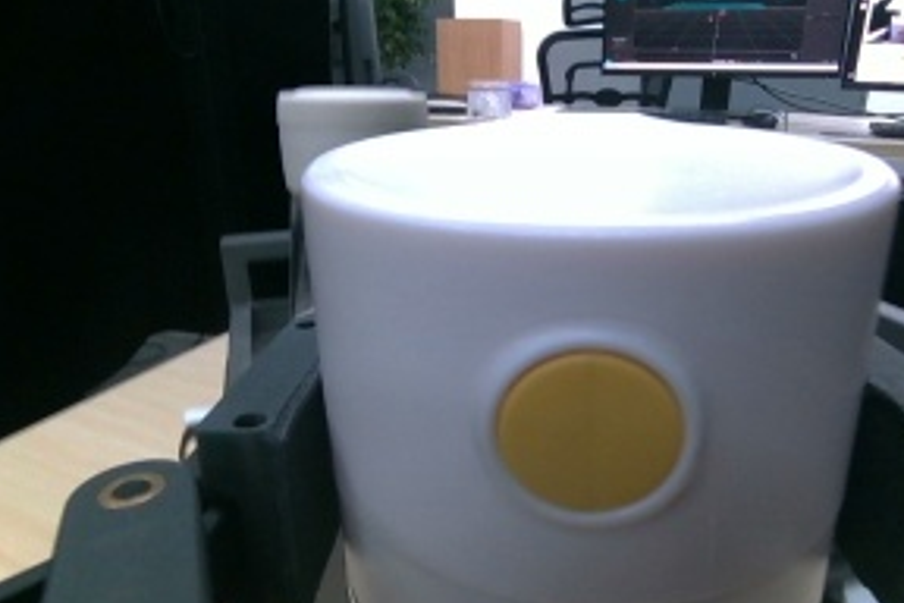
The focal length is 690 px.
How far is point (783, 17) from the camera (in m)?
1.711
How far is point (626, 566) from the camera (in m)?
0.061
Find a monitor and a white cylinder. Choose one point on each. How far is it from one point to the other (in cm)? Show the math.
Monitor: at (726, 4), depth ≈ 175.7 cm
White cylinder: at (597, 274), depth ≈ 5.3 cm
Offset across the image ≈ 97.0 cm
Depth offset = 175.7 - 5.3 = 170.4 cm
Straight-line distance = √(offset across the image² + depth offset²) = √(97.0² + 170.4²) = 196.1 cm
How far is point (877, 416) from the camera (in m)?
0.076
